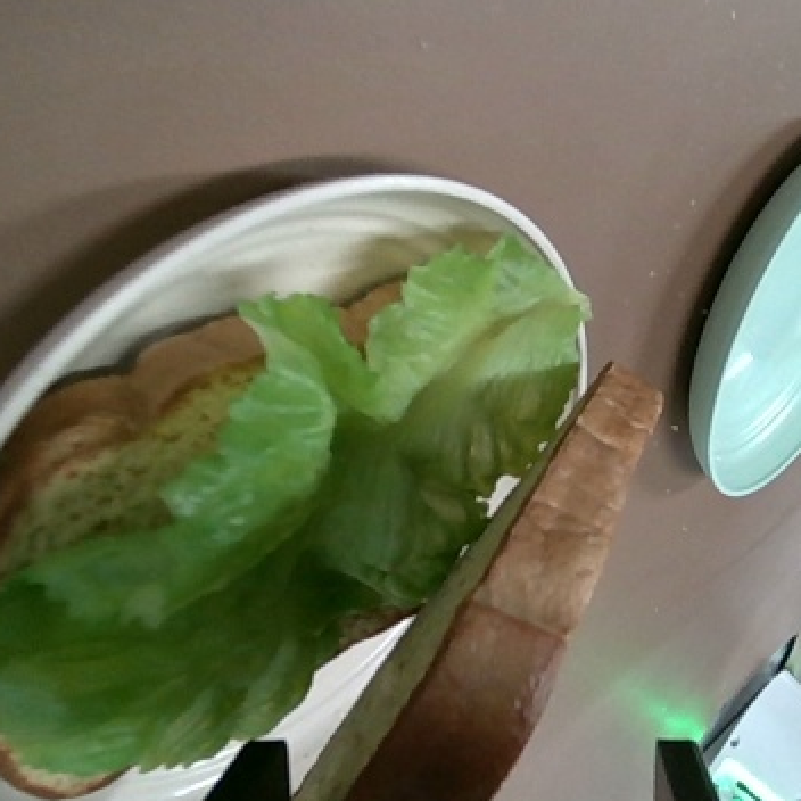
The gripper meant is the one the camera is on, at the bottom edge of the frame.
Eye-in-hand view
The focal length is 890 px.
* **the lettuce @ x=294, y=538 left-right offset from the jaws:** 1.8 inches to the left
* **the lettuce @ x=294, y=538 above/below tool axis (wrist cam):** 1.4 inches up
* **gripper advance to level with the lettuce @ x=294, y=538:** 1.8 inches
